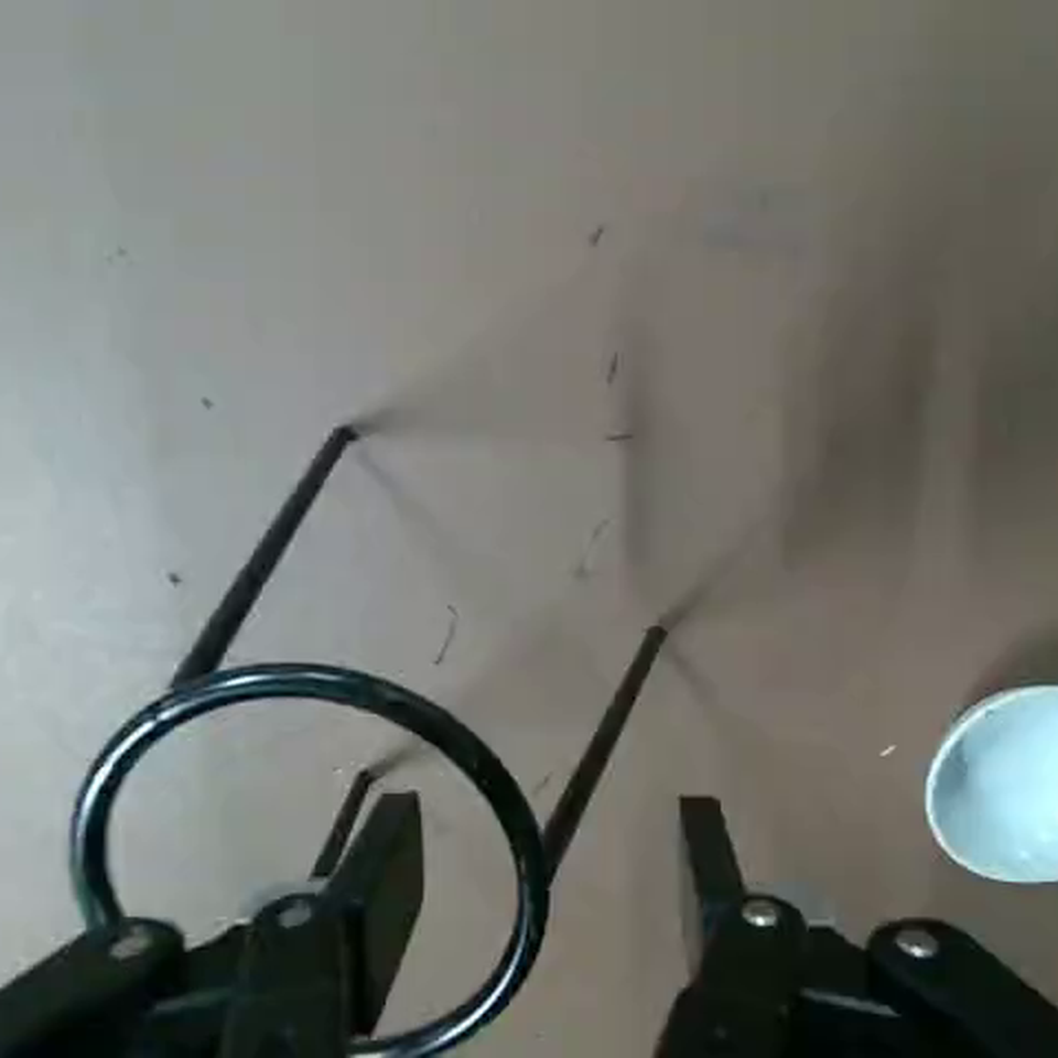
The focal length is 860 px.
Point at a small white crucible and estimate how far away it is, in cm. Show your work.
Pixel: (1041, 783)
Edges: (1040, 686), (1040, 882)
Span in pixels = 882 - 686 = 196 px
Physical span ~ 6.2 cm
Distance from the camera = focal length * physical span / span in pixels = 860 * 6.2 / 196 = 27.2 cm
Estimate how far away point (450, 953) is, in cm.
29.8
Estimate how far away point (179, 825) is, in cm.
28.6
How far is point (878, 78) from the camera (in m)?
0.218
